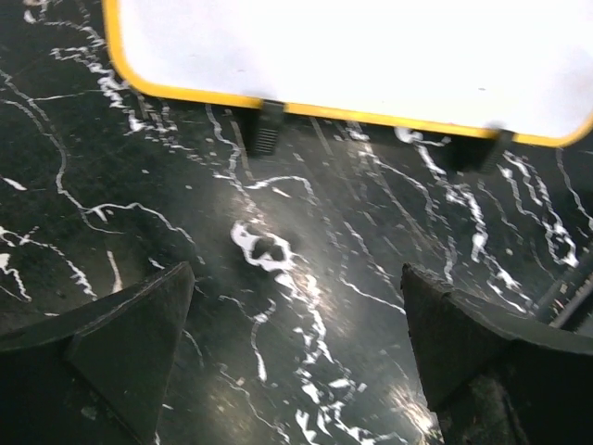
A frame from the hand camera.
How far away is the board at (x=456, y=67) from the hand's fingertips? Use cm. 15.1cm.
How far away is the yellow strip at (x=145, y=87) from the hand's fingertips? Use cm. 11.8cm.
